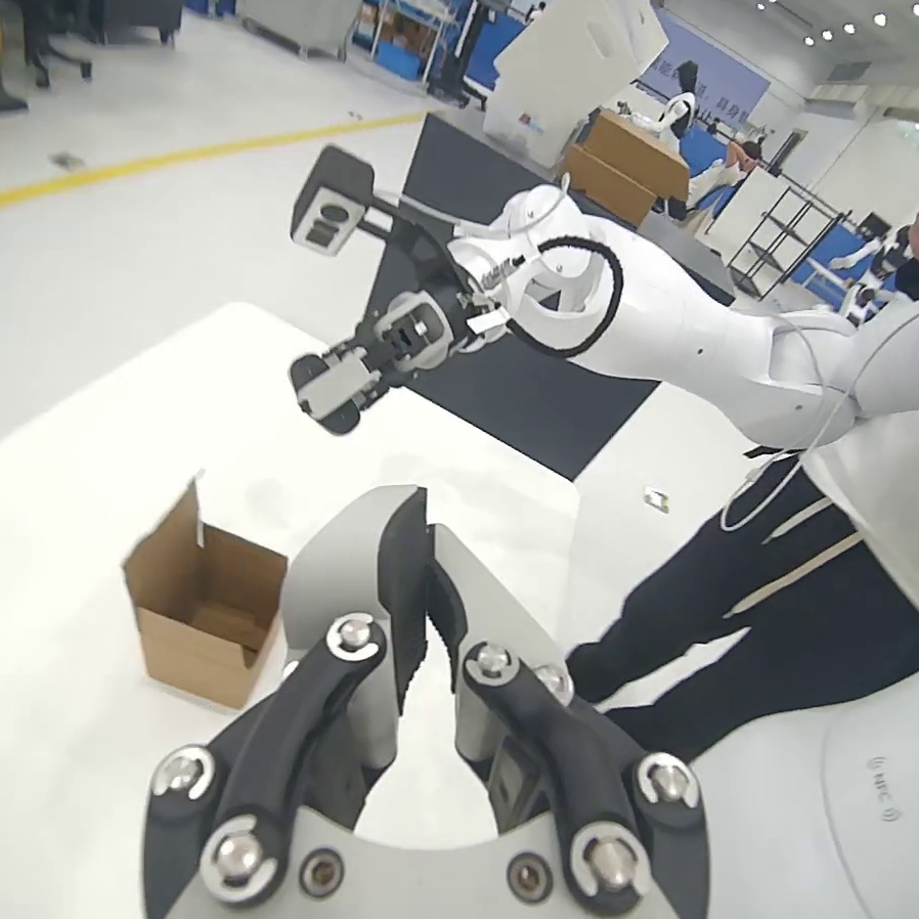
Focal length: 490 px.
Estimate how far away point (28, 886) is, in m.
0.29
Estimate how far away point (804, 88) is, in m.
4.79
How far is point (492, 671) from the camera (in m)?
0.09
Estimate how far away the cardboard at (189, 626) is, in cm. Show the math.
Physical span ~ 13.1 cm
Endpoints: (150, 674), (256, 545)
Span in pixels = sqrt((256 - 150)**2 + (674 - 545)**2) = 167 px
Depth = focal length * physical span / span in pixels = 490 * 13.1 / 167 = 38.4 cm
